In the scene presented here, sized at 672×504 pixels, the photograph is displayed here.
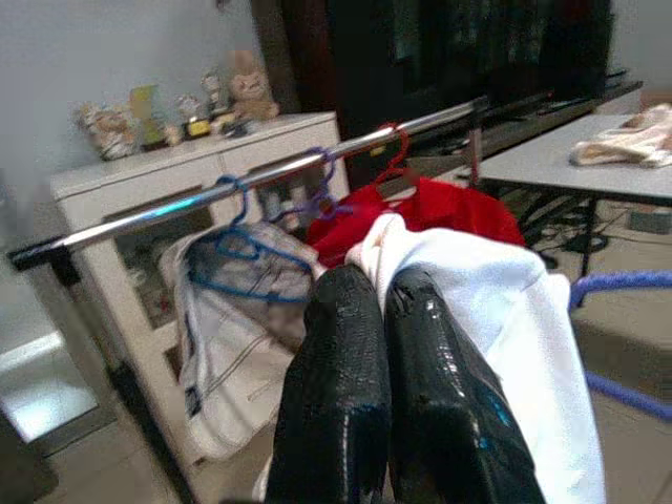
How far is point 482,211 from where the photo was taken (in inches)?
29.50

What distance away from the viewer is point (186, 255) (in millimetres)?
608

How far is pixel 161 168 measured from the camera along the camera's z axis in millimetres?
990

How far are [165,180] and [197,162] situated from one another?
0.090 meters

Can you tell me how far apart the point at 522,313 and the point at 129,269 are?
1087 mm

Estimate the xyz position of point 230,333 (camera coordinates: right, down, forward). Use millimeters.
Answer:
(-169, 123, 661)

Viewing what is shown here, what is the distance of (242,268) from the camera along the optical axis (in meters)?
0.623

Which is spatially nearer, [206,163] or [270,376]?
[270,376]

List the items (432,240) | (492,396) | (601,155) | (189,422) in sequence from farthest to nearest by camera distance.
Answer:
(601,155)
(189,422)
(432,240)
(492,396)

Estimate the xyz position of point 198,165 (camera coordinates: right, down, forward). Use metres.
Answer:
(-0.343, -0.218, 1.036)

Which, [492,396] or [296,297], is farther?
[296,297]

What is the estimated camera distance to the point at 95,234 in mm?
499

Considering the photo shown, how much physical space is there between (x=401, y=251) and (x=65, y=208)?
3.303 ft

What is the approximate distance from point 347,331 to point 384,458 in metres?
0.019

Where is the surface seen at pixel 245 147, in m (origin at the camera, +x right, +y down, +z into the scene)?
(-0.243, -0.277, 1.097)

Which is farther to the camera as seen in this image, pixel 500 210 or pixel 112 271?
pixel 112 271

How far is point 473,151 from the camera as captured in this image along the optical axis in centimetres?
87.0

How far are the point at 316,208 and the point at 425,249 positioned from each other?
0.583 metres

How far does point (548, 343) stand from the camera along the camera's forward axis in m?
0.123

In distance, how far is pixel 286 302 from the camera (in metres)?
0.603

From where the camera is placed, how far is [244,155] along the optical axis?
110.1 cm

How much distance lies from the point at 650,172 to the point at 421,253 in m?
1.007

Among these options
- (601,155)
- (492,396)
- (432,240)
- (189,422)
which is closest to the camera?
(492,396)
